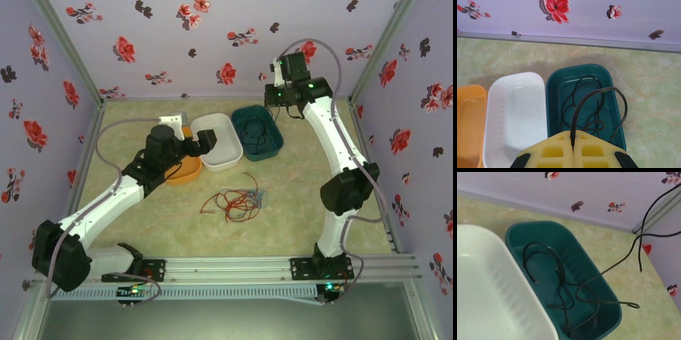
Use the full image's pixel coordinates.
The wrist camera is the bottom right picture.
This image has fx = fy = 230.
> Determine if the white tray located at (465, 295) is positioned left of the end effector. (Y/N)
Y
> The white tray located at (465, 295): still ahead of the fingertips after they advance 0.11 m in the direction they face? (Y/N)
Y
